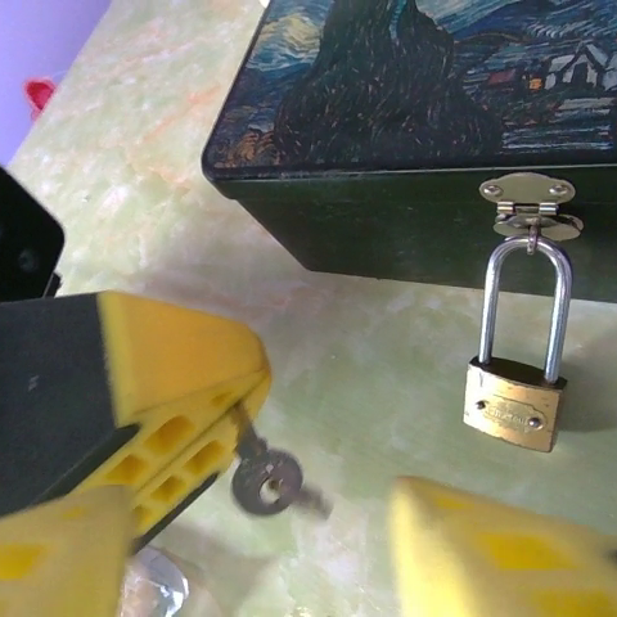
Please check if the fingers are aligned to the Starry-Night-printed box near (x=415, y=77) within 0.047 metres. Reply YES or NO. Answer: NO
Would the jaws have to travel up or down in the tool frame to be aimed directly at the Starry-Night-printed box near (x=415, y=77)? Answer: Up
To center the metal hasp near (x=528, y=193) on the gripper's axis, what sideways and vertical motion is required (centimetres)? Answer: 7.2 centimetres right, 4.5 centimetres up
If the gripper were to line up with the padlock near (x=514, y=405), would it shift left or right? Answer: Right
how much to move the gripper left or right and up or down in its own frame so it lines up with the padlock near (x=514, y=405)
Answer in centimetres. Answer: 8.6 centimetres right, 2.6 centimetres down
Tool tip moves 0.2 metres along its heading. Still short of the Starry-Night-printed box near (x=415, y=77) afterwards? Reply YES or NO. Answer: NO
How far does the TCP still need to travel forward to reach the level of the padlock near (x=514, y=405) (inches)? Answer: 2.7 inches
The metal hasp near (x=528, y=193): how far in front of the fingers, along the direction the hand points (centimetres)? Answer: 6.4 centimetres
